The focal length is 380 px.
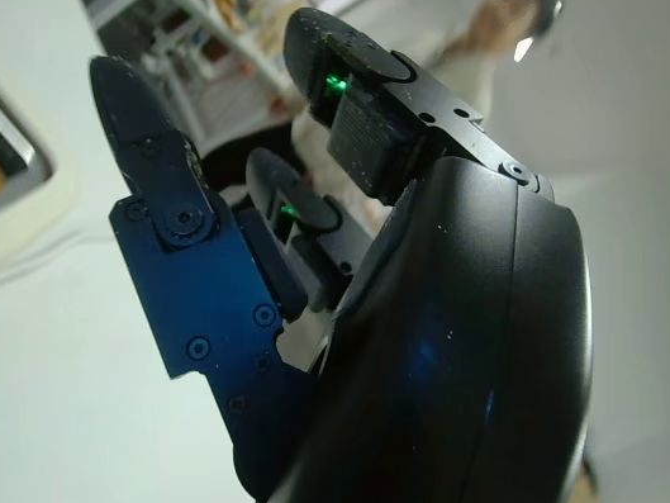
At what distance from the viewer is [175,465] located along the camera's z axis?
40.1cm

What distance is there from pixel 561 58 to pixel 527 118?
451 millimetres

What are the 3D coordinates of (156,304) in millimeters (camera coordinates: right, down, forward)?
(-34, 10, 71)

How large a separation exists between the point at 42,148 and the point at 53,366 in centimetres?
21.6

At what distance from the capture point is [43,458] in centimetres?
28.3

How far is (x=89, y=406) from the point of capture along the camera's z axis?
335 mm

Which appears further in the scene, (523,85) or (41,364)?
(523,85)

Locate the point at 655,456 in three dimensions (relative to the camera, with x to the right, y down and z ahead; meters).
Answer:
(2.272, 1.455, 2.740)

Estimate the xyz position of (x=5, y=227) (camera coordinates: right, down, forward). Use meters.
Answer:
(-0.142, -0.010, 0.158)

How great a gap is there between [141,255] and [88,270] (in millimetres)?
376

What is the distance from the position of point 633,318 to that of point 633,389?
512 mm

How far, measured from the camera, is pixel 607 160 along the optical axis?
9.280ft

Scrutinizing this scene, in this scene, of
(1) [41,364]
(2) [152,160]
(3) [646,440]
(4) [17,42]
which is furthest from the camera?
(3) [646,440]

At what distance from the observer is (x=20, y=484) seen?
261 mm

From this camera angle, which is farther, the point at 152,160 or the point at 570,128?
the point at 570,128

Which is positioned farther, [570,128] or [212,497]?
[570,128]

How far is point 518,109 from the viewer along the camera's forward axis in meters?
3.059

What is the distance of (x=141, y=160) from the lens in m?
0.076

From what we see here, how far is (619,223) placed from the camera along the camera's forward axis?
280.3cm

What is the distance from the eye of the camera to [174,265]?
0.073 metres

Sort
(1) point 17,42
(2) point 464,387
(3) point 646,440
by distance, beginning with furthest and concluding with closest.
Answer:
(3) point 646,440
(1) point 17,42
(2) point 464,387

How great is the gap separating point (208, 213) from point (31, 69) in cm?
50.1

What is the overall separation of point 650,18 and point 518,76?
0.873 meters
